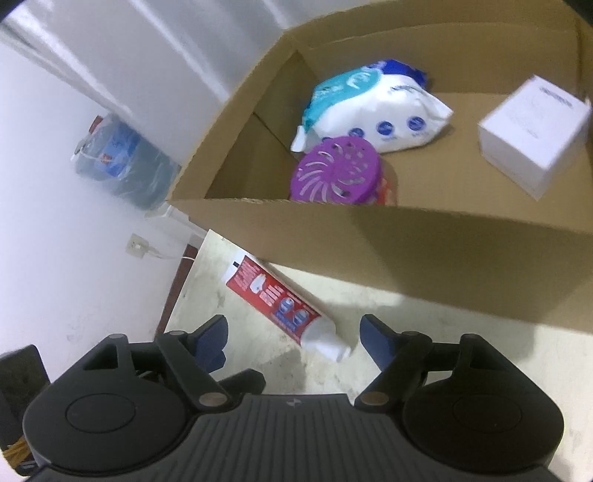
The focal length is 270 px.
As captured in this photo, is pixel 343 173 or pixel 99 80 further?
pixel 99 80

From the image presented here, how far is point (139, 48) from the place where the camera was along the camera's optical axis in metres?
0.330

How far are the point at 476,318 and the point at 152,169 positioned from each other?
1012 mm

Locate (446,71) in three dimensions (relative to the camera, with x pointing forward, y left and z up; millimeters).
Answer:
(191, -139, 175)

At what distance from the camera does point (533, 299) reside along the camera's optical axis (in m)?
0.091

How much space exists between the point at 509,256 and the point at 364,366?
128 millimetres

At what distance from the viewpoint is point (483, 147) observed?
161mm

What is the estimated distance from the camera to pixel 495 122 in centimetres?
13.9

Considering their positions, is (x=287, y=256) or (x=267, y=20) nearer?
(x=287, y=256)

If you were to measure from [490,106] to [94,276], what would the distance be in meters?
1.290

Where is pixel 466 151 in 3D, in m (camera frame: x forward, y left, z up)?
(0.183, -0.135, 0.085)

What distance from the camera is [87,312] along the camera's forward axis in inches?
35.29

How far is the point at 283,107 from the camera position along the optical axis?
0.779ft

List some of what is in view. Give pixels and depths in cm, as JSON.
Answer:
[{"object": "toothpaste tube", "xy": [287, 310], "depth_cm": 20.1}, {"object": "counter", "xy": [457, 322], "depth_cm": 15.0}, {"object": "open cardboard box", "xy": [426, 252], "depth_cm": 10.0}]

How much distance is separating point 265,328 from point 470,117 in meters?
0.264

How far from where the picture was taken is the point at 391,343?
0.090 m

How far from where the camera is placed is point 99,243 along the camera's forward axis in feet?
2.969

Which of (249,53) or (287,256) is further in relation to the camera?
(249,53)
